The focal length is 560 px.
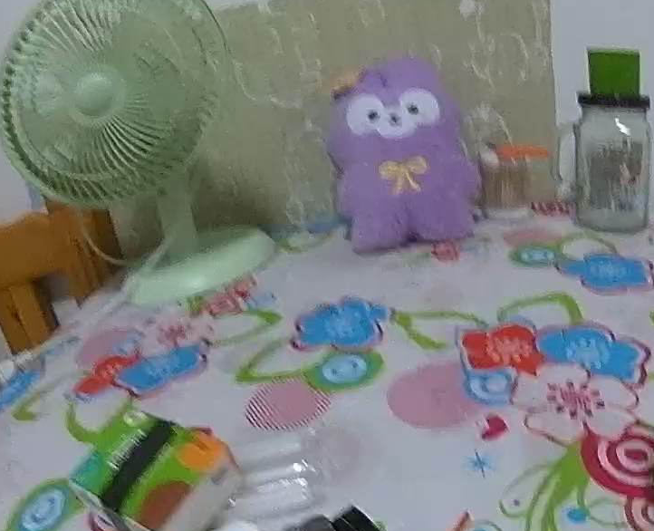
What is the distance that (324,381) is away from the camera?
0.331m

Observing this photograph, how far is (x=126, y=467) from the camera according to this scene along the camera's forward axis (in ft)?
0.754

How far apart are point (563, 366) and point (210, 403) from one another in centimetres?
21.4

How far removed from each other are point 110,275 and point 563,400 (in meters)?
0.595

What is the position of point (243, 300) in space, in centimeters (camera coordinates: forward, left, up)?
(48.8, 7.3, -2.8)

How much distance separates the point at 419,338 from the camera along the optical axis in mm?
352

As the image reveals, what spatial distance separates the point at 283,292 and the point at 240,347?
9.4 cm

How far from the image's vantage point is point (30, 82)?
16.84 inches

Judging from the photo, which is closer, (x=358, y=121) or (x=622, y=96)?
(x=622, y=96)

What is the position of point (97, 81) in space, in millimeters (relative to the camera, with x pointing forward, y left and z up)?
(413, 189, 159)

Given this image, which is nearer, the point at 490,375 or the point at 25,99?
the point at 490,375

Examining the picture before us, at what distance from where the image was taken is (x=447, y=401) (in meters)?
0.286

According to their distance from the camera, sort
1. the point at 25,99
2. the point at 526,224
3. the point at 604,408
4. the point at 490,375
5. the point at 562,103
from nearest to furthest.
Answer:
1. the point at 604,408
2. the point at 490,375
3. the point at 25,99
4. the point at 526,224
5. the point at 562,103

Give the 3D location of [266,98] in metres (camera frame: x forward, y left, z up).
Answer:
(0.640, 0.076, 0.199)

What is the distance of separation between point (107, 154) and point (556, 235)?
416mm

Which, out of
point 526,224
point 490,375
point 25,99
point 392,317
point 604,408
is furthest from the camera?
point 526,224

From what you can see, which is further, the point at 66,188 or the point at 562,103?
the point at 562,103

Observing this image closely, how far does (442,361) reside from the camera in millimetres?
325

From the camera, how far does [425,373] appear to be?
317 millimetres

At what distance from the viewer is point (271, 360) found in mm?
373

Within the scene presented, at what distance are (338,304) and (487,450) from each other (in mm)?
209

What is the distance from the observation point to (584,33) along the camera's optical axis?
1.858ft

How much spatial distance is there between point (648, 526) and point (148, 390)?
1.053ft
